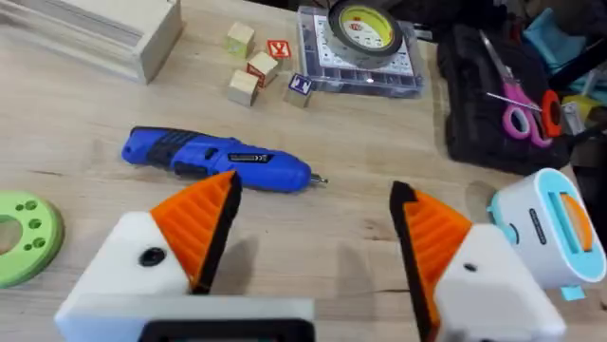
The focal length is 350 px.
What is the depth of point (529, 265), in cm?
41.3
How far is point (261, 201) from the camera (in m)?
0.409
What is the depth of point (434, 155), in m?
0.506
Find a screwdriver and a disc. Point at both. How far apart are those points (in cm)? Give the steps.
Screwdriver: pixel (217, 158), depth ≈ 37.6 cm
Disc: pixel (27, 236), depth ≈ 31.7 cm
Offset in the image plane ≈ 17.5 cm
Depth offset = 37.6 − 31.7 = 5.9 cm
Distance = √(offset in the image plane² + depth offset²) = √(17.5² + 5.9²) = 18.5 cm
